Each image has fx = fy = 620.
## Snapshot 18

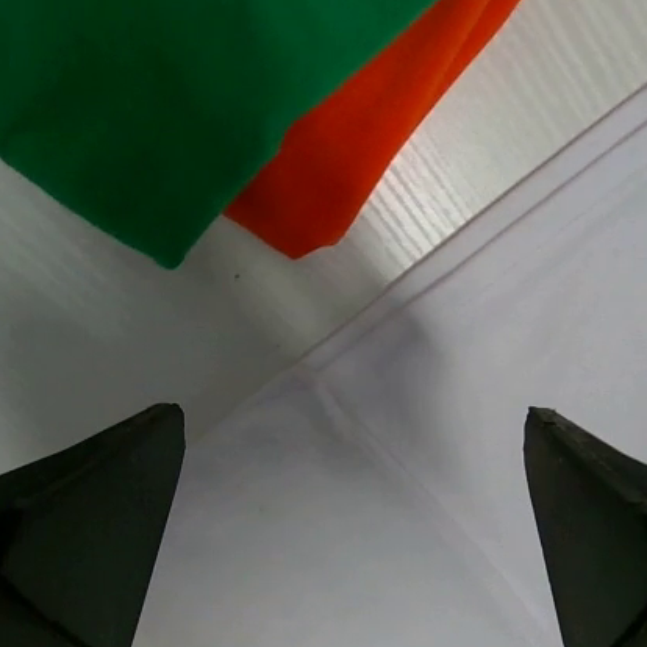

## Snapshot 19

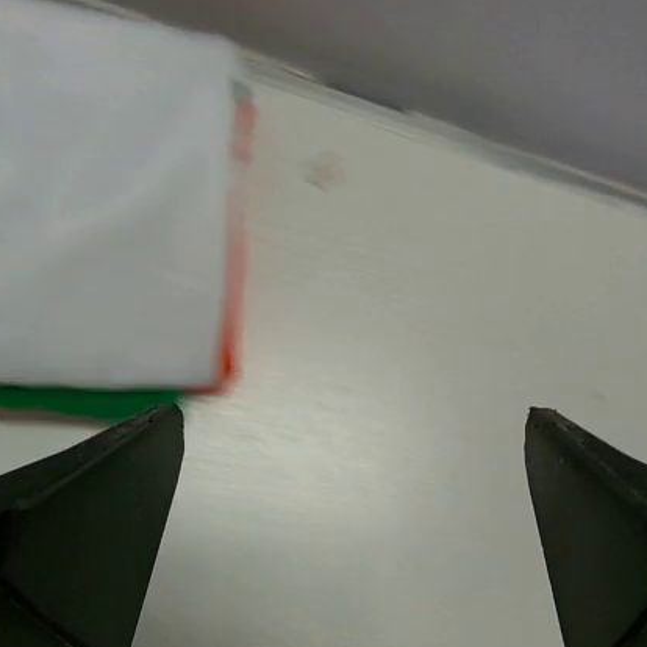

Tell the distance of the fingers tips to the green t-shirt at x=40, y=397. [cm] 24.8
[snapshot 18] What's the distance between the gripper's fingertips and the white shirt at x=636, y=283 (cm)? 11.7
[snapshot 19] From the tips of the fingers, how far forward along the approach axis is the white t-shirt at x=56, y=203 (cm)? 18.7
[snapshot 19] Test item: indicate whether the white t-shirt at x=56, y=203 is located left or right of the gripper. left
